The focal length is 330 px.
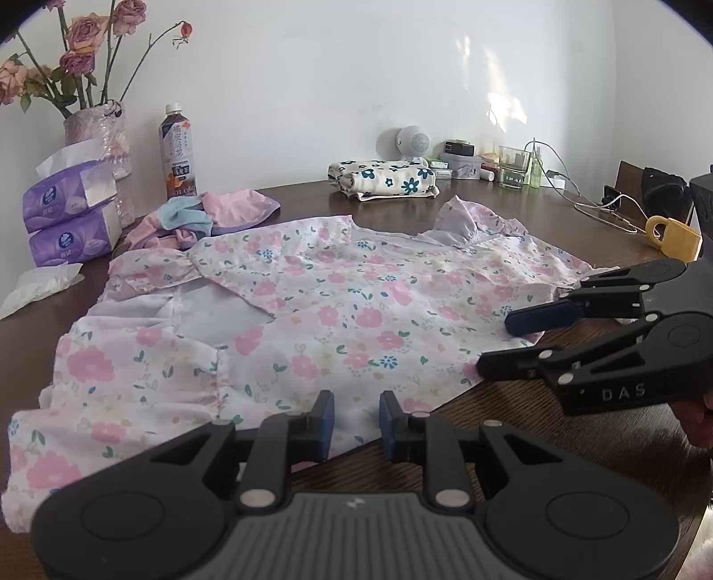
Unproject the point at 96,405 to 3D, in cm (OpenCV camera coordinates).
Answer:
(-14.0, 4.4, 13.3)

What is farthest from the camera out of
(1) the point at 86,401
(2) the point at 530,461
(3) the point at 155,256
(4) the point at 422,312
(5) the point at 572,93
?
(5) the point at 572,93

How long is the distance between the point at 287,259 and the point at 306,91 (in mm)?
514

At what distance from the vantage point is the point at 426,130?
0.75m

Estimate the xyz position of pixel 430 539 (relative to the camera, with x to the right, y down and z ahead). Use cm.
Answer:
(1.3, 3.7, 4.7)

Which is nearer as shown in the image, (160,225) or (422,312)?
(422,312)

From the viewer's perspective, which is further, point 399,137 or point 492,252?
point 399,137

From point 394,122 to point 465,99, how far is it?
0.25 m

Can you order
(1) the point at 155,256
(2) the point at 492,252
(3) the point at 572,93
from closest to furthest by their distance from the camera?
1. (1) the point at 155,256
2. (2) the point at 492,252
3. (3) the point at 572,93

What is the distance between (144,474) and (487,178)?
3.134 feet

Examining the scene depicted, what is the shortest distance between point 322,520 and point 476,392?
150mm

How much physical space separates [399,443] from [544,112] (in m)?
1.27

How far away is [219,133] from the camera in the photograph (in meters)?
0.55

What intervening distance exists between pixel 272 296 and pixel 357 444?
15.4 cm

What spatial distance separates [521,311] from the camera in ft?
0.70

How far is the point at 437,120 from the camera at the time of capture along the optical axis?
74.7 centimetres

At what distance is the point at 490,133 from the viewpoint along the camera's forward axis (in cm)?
83.1

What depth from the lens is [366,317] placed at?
218mm

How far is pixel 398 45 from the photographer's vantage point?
0.59 metres

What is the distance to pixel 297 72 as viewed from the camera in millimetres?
547

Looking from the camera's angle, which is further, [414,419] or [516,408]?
[516,408]

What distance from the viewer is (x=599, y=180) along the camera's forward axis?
1.20 metres

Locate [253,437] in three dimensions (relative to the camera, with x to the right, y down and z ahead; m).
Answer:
(-0.031, 0.034, 0.093)
